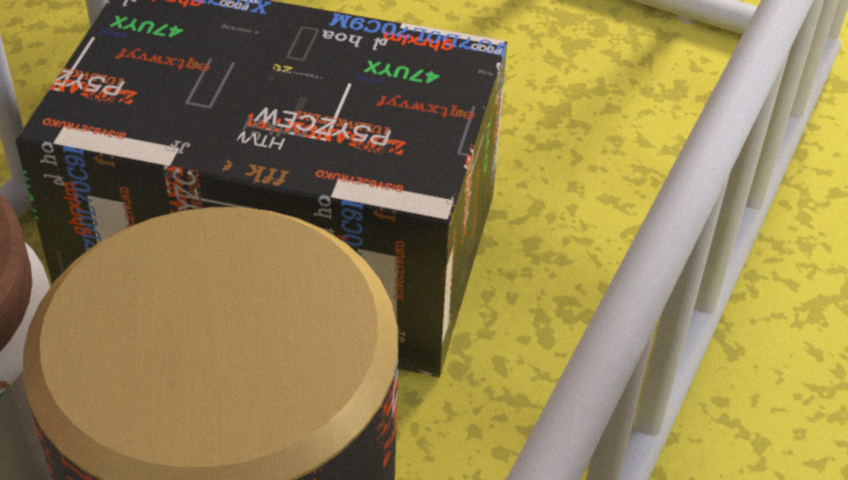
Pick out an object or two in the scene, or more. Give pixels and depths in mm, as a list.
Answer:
- box (279,139): 370 mm

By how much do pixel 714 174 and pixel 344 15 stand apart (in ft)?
0.542

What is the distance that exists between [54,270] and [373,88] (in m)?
0.111

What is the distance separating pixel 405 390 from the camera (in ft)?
1.298

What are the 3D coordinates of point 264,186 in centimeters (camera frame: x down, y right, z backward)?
(-1.4, -4.2, -35.8)

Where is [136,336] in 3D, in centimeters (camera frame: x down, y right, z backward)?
(1.9, -5.6, -26.6)

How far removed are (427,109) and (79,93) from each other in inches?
3.83

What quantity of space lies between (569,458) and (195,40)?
0.215 meters

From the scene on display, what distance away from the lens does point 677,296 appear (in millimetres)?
330

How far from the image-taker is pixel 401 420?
38.8cm

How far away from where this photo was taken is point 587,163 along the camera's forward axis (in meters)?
0.464

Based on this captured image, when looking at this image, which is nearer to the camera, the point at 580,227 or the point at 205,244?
the point at 205,244

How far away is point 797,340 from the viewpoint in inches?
16.25

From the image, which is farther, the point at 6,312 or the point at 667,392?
the point at 667,392

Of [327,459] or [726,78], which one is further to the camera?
[726,78]

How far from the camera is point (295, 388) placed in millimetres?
258

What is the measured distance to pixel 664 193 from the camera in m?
0.271

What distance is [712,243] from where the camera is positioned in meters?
0.382
